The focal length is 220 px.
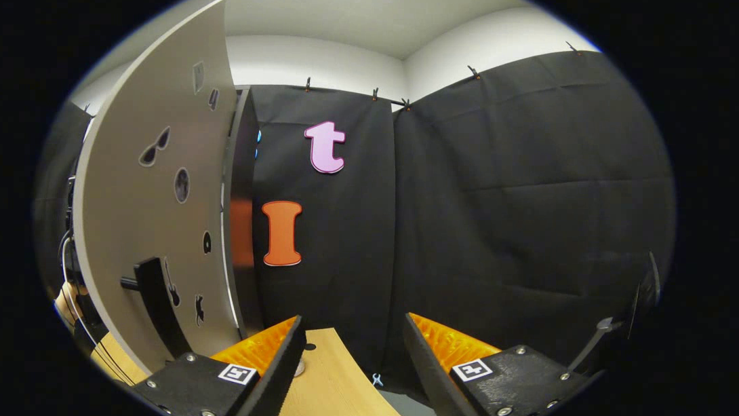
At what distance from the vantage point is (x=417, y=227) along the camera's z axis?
0.867 metres

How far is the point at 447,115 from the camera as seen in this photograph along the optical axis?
0.754 m

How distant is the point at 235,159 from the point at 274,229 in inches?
16.41

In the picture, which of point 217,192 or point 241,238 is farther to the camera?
point 241,238

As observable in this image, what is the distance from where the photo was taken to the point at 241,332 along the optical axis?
341mm

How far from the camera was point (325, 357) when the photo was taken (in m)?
0.589

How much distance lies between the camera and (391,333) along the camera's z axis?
89.6 cm

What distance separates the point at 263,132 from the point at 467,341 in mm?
880

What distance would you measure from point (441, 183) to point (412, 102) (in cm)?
61.2

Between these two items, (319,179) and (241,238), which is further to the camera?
(319,179)

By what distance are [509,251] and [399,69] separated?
2144mm

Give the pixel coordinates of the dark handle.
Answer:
(153, 303)

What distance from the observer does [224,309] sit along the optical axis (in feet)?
0.955

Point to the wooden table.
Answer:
[329, 398]

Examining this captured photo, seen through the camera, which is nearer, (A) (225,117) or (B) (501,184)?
(A) (225,117)

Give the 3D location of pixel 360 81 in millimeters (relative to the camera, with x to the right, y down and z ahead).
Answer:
(-51, -1224, 1548)

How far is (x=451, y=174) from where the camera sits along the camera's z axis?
0.738 metres

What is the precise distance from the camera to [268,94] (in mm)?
736

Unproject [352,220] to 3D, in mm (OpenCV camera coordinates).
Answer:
(-68, 58, 854)
